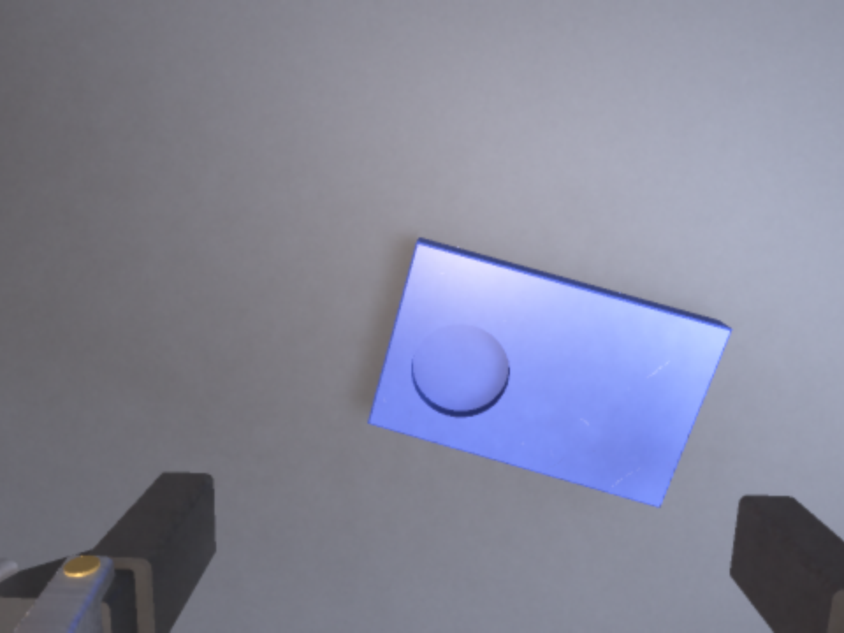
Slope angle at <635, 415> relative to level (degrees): 0
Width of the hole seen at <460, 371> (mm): 22
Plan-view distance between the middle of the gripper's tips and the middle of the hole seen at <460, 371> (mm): 20
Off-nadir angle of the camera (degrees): 14
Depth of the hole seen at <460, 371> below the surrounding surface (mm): 4
